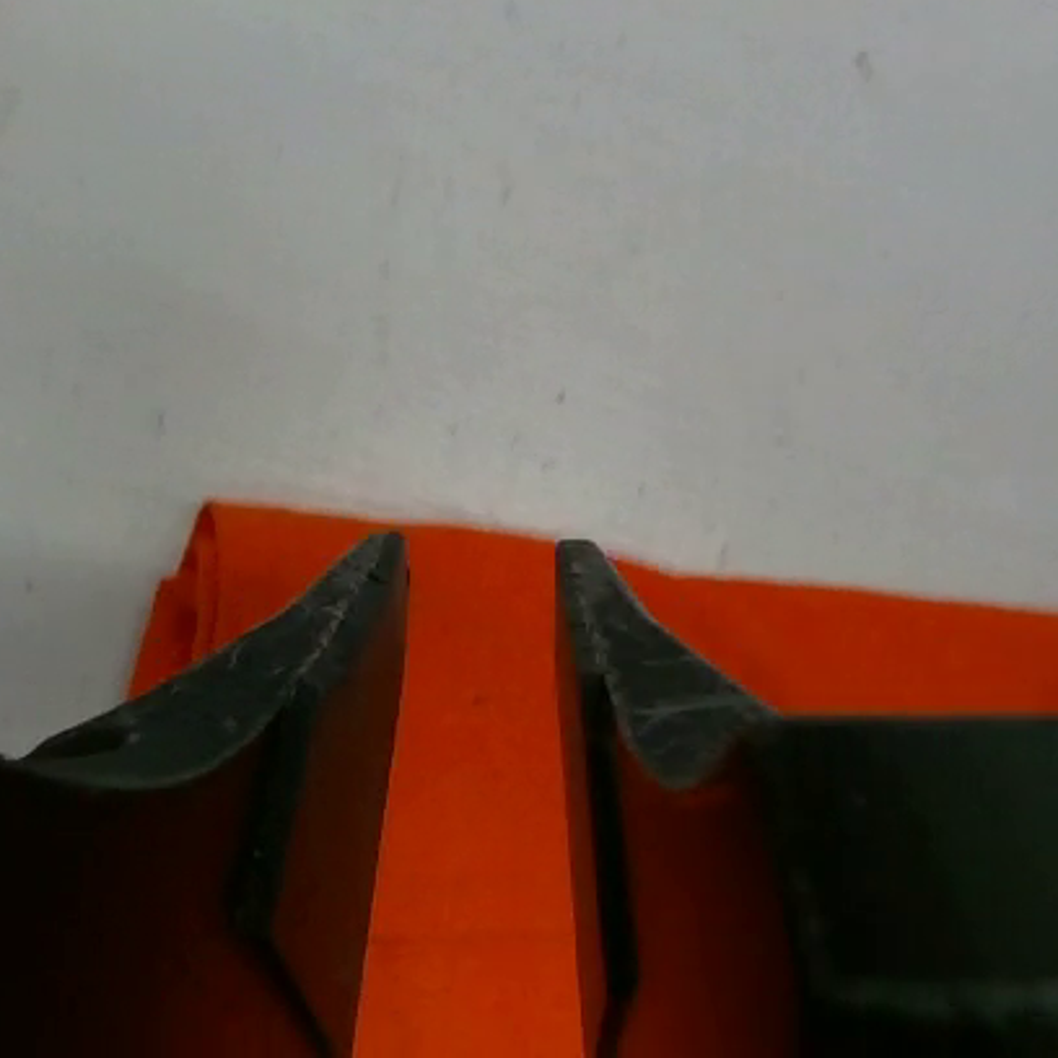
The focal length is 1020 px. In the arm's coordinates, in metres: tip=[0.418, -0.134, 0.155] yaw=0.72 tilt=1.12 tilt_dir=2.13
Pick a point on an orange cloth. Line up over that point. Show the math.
Orange cloth: at (473, 973)
Spot straight below the gripper: (345, 604)
Error right in the picture ≈ 0.037 m
Error up in the picture ≈ -0.095 m
Picture right, in the arm's axes = (cos(yaw), sin(yaw)) = (cos(0.72), sin(0.72)) = (0.752, 0.659)
Picture up, in the arm's axes = (-sin(yaw), cos(yaw)) = (-0.659, 0.752)
Move = error right × picture right + error up × picture up = 0.037 × (0.752, 0.659) + (-0.095) × (-0.659, 0.752) = (0.090, -0.047) m
Target = tip + move = (0.418, -0.134) + (0.090, -0.047) = (0.508, -0.181) m
Distance to move = √(0.090² + (-0.047)²) = 0.102 m
Lined up to begin with (within 0.02 m)? 0.102 ≥ 0.02, so no
